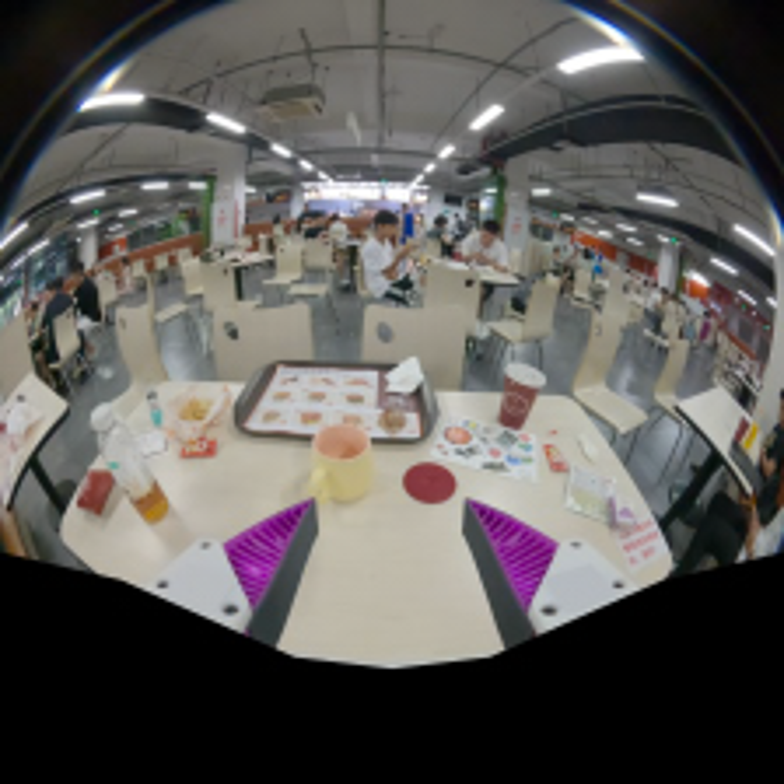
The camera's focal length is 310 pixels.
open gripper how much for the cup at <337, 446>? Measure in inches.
around 3.4 in

